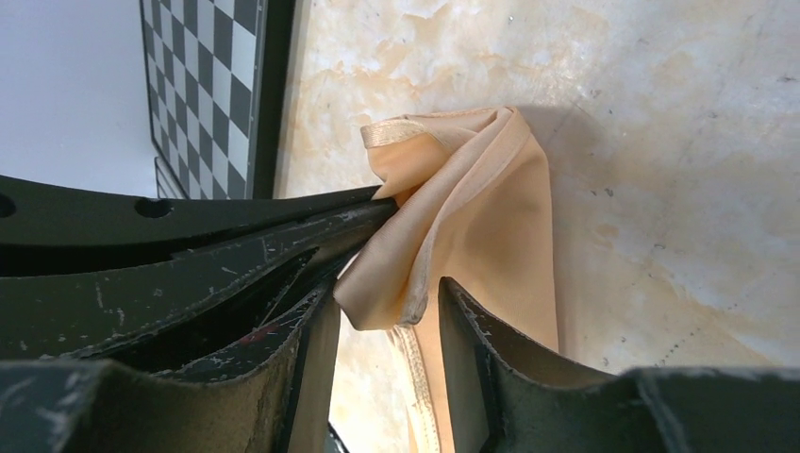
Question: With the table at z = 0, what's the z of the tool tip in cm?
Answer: The tool tip's height over the table is 5.0cm.

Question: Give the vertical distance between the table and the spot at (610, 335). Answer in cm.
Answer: The spot at (610, 335) is 0.0cm above the table.

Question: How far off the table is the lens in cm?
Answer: The lens's height over the table is 13.7cm.

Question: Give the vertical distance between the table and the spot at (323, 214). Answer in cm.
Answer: The spot at (323, 214) is 6.8cm above the table.

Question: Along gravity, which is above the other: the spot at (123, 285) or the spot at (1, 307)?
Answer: The one that's higher is the spot at (1, 307).

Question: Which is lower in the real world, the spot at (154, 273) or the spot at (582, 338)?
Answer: The one that's lower is the spot at (582, 338).

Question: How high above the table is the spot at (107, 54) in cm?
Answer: Measured up from the table, the spot at (107, 54) is at 4.7cm.

